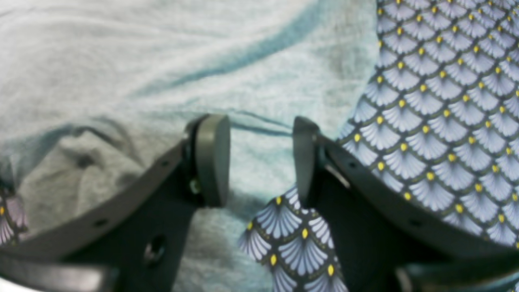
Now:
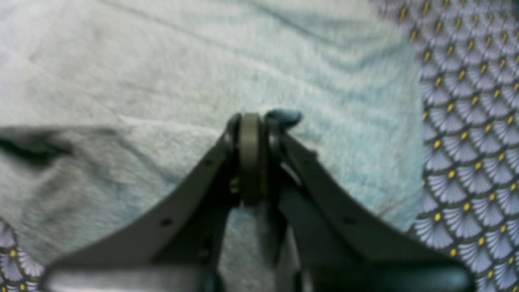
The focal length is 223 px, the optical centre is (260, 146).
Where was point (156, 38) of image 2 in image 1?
out of view
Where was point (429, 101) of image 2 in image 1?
out of view
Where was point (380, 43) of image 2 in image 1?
out of view
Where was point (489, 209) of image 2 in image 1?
out of view
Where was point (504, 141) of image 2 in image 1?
out of view
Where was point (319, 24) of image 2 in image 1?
out of view
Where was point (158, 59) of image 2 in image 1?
out of view
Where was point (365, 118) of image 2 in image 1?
out of view
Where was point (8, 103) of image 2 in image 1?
out of view
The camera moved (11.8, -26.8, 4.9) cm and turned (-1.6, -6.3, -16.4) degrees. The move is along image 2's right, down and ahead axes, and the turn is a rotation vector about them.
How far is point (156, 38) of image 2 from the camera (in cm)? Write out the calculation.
Match in image 1: out of view, so can't triangulate
Estimated depth ~ 21.1 cm
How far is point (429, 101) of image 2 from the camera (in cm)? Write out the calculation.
Match in image 1: out of view, so can't triangulate
Estimated depth ~ 20.6 cm
